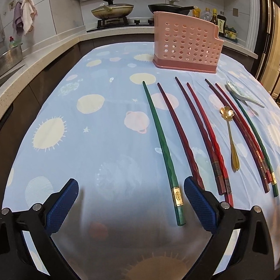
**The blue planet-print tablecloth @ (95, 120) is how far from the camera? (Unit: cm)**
Approximately 18.0 centimeters.

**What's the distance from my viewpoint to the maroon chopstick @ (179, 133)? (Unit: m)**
It's roughly 0.166 meters from the lens.

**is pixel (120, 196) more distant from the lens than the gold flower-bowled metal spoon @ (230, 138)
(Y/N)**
N.

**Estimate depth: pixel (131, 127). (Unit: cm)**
Pixel (131, 127) sits about 17.3 centimeters away.

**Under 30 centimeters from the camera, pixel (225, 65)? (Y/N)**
N.

